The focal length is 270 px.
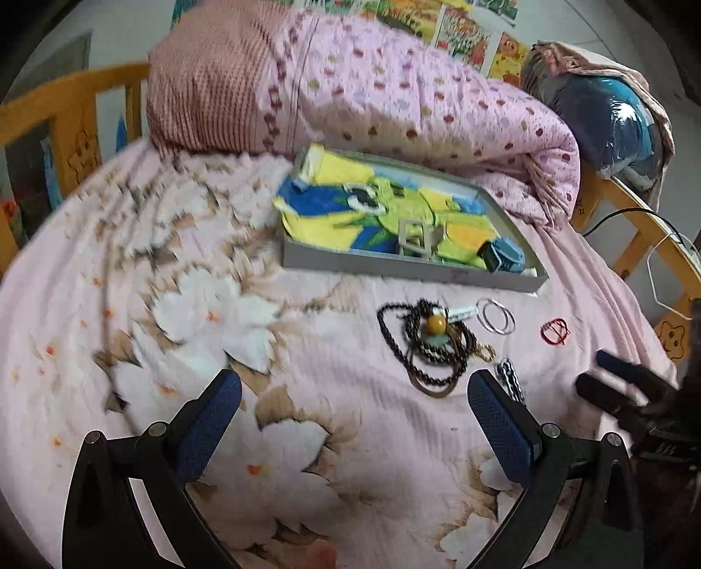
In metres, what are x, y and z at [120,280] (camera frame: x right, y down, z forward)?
(-0.213, -0.014, 0.179)

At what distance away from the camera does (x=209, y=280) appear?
21.7 cm

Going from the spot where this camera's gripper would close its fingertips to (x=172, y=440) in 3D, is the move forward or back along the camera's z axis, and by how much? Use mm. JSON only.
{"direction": "back", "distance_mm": 74}

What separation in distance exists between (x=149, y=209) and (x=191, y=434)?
29.4 cm

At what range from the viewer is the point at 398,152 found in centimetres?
42.1

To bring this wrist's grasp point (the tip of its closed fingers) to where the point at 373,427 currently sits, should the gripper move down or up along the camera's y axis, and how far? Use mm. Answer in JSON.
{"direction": "down", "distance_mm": 53}

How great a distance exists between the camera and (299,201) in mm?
321

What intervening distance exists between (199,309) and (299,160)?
27.4cm

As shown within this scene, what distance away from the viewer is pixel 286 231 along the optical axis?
9.19 inches

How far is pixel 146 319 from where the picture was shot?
0.533 ft

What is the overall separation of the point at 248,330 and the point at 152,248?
0.149m

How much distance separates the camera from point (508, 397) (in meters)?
0.081

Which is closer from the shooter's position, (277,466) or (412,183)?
(277,466)

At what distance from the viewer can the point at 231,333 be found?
0.610ft

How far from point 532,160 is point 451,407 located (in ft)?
1.800

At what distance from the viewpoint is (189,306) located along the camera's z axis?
196mm

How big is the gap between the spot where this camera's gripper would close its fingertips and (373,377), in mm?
65

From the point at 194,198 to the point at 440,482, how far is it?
39.9 centimetres

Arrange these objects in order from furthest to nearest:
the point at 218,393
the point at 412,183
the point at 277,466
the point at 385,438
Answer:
1. the point at 412,183
2. the point at 385,438
3. the point at 277,466
4. the point at 218,393

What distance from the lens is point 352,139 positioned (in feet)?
1.285

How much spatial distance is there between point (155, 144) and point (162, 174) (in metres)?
0.148

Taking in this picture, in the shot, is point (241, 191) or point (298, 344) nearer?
point (298, 344)

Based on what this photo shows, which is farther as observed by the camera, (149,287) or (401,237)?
(401,237)

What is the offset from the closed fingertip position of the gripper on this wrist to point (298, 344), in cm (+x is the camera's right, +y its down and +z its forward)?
(-3.9, 0.2, 6.3)

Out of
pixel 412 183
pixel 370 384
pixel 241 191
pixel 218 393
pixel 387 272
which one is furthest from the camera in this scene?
pixel 412 183

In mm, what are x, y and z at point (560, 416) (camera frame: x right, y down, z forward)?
(211, 122, 190)

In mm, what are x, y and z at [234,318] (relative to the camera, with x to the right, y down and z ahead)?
(-93, 18, 199)
